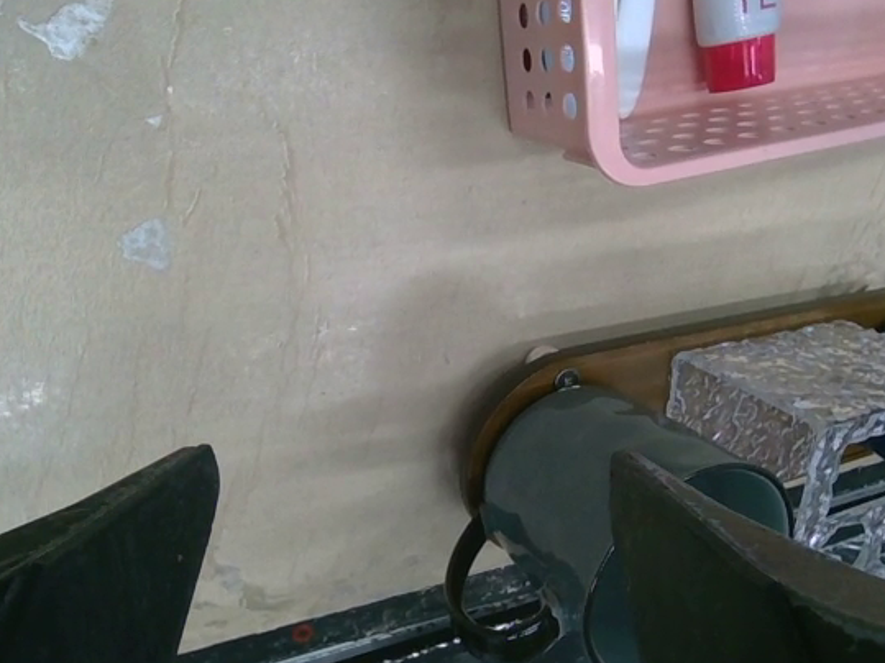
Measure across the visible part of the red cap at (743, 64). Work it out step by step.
Physical span ≈ 2.6 cm
Endpoints: (706, 72), (773, 58)
Span in pixels = √((773 − 706)² + (72 − 58)²) = 68 px
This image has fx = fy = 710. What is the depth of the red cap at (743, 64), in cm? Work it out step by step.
Depth = focal length × physical span / span in pixels = 710 × 2.6 / 68 = 27.1 cm
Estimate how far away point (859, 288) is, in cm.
40.1
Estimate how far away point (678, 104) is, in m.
0.31
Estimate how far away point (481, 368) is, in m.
0.32
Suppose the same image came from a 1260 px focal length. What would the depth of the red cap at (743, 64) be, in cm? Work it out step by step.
Depth = focal length × physical span / span in pixels = 1260 × 2.6 / 68 = 48.2 cm
